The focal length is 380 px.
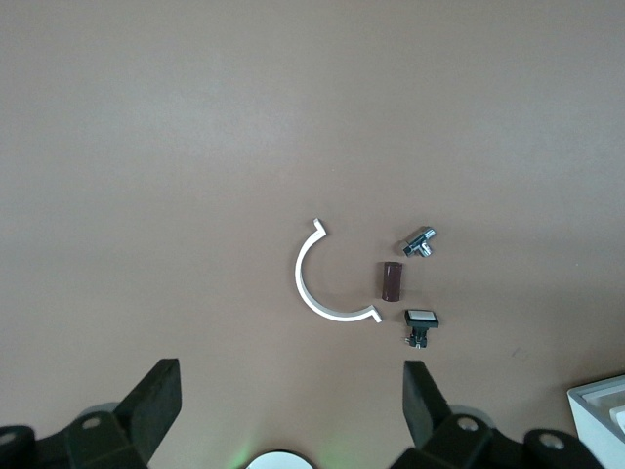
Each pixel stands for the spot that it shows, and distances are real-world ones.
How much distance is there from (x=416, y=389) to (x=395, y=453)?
0.680m

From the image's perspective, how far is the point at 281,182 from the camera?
62.0cm

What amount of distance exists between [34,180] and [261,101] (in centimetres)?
41.5

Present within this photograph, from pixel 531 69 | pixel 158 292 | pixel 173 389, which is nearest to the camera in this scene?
pixel 173 389

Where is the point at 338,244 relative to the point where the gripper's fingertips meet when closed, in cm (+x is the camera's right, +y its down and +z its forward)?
(4.8, -5.2, 46.9)

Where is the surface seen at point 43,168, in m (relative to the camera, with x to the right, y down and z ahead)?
(-0.463, -0.119, 0.638)

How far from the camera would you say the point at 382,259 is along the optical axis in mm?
634

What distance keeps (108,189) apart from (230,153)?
22.1cm

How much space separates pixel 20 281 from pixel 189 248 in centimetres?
32.5

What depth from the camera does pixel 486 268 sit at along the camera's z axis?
2.057 ft

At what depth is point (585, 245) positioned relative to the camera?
611 millimetres

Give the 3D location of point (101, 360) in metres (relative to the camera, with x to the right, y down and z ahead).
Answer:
(-0.399, 0.226, 0.699)

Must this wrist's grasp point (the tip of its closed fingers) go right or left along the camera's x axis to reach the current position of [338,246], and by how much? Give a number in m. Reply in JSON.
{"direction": "right", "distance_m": 0.048}

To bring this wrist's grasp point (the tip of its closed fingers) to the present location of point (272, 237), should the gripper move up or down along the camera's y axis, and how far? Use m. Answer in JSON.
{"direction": "up", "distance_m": 0.064}

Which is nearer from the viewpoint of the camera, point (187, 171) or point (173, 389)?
point (173, 389)

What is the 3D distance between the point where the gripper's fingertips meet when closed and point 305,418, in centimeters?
59.8

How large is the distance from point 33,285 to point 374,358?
62.7 cm

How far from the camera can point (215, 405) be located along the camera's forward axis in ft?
2.307

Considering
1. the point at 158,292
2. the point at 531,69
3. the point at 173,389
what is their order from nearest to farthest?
the point at 173,389
the point at 531,69
the point at 158,292

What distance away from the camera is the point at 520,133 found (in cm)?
58.5

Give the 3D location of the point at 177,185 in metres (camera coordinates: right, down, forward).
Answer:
(-0.231, -0.089, 0.630)

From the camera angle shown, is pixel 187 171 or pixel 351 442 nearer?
pixel 187 171

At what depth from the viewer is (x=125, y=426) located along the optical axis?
0.381ft

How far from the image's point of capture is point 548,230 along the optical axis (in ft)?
2.000

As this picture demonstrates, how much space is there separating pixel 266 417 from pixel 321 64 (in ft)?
2.040

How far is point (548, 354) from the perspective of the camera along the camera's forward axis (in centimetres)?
64.8
